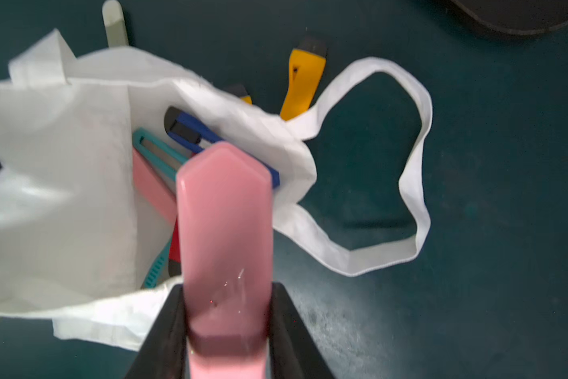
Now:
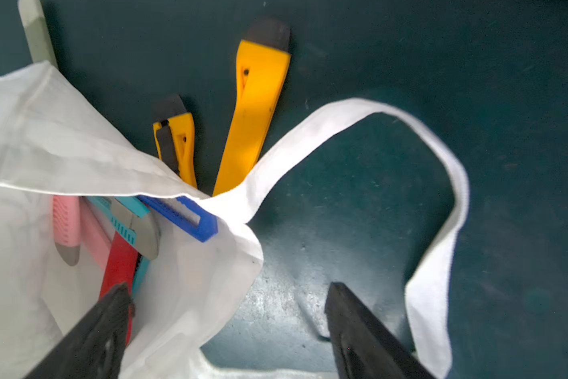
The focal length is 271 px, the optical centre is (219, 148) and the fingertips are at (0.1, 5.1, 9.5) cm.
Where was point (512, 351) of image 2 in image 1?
[459, 242]
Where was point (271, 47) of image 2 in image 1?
[314, 53]
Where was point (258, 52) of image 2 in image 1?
[305, 57]
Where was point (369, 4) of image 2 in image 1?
[373, 35]
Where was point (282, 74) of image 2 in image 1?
[321, 72]
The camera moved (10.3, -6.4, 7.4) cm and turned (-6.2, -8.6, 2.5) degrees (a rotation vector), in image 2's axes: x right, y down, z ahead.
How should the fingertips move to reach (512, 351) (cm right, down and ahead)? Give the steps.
In image 1: (459, 242)
Lens distortion: small
With the camera's turn undone = (459, 242) rotated by (6.2, 8.6, -2.5) degrees = (537, 210)
Shift in y = 210 − 351 = -141 px
Pixels from centre = 210 − 148 = 62 px
Depth = (focal length × move down − pixels from centre × move ahead) / shift = (271 × (-6.4) − 62 × 7.4) / (-141) = (-1734.4 − 458.8) / (-141) = -2193.2 / (-141) = 15.6 cm
Right of the camera ≈ 17.0 cm
Down from the camera ≈ 11.0 cm
Offset = (right, down, depth) − fingertips = (17.0, 11.0, 15.6) − (0.1, 5.1, 9.5) = (16.9, 5.9, 6.1) cm
If I closed now, would that point be between the fingertips? no
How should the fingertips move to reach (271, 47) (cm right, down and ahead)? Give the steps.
In image 1: (314, 53)
Lens distortion: small
With the camera's turn undone = (314, 53) rotated by (6.2, 8.6, -2.5) degrees = (363, 5)
Shift in x = 363 − 271 = 92 px
Pixels from centre = 363 − 219 = 144 px
Depth = (focal length × move right − pixels from centre × move ahead) / shift = (271 × 10.3 − 144 × 7.4) / 92 = (2791.3 − 1065.6) / 92 = 1725.7 / 92 = 18.8 cm
Right of the camera ≈ 3.6 cm
Down from the camera ≈ -6.5 cm
Offset = (right, down, depth) − fingertips = (3.6, -6.5, 18.8) − (0.1, 5.1, 9.5) = (3.5, -11.6, 9.3) cm
If I closed now, would that point be between the fingertips? no
